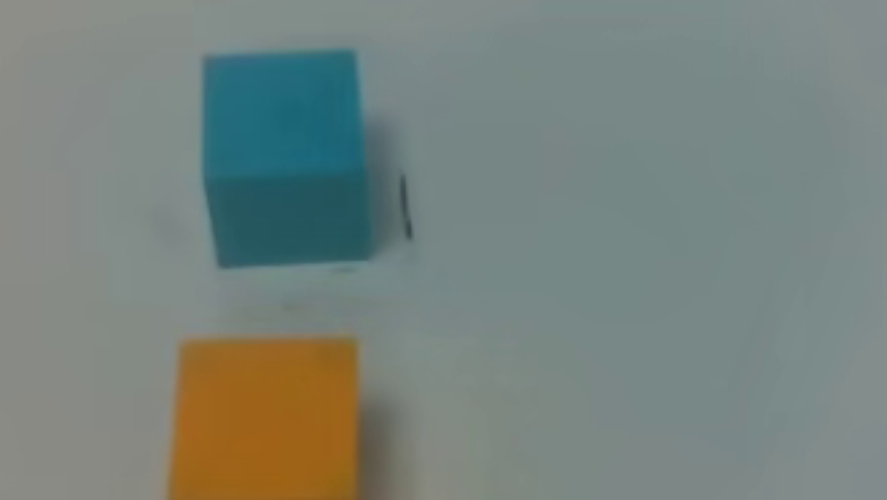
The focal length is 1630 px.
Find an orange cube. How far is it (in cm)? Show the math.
Position in the image: (264, 409)
Opposite edges: (174, 459), (357, 454)
Size in the image = √((357 − 174)² + (459 − 454)²) = 183 px
Physical size ≈ 3.9 cm
Depth = focal length × physical size ÷ size in the image = 1630 × 3.9 ÷ 183 = 34.7 cm
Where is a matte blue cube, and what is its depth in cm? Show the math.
Position in the image: (283, 119)
Opposite edges: (276, 55), (292, 261)
Size in the image = √((292 − 276)² + (261 − 55)²) = 207 px
Physical size ≈ 5.4 cm
Depth = focal length × physical size ÷ size in the image = 1630 × 5.4 ÷ 207 = 42.5 cm
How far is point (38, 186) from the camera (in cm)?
44.7
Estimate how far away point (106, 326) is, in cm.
42.0
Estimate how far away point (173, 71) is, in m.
0.476
